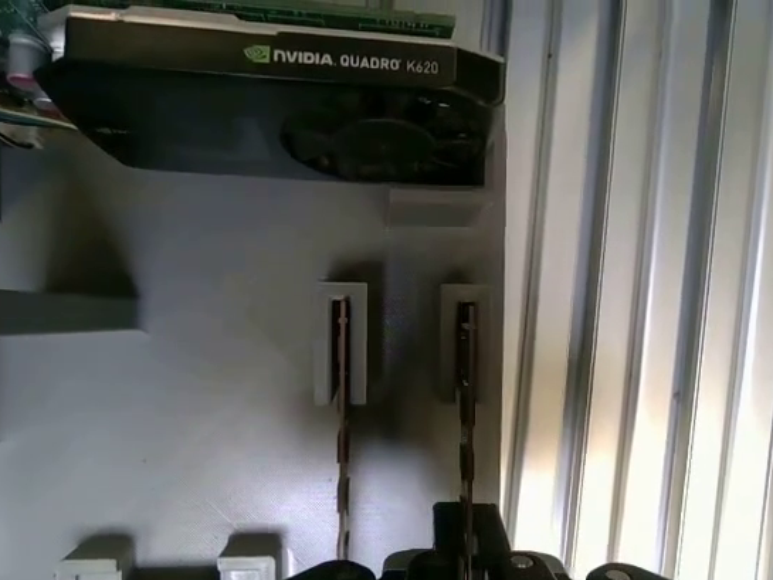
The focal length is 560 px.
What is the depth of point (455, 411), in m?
0.183
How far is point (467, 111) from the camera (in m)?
0.117
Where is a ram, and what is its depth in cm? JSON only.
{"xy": [465, 411], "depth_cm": 17.4}
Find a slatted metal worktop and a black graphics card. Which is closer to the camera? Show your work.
Slatted metal worktop: at (681, 282), depth ≈ 19.3 cm
Black graphics card: at (271, 99), depth ≈ 11.4 cm
Comparison: 11.4 < 19.3
Closer: black graphics card
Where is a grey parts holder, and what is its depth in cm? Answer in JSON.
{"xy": [324, 366], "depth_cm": 16.3}
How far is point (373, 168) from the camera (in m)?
0.152
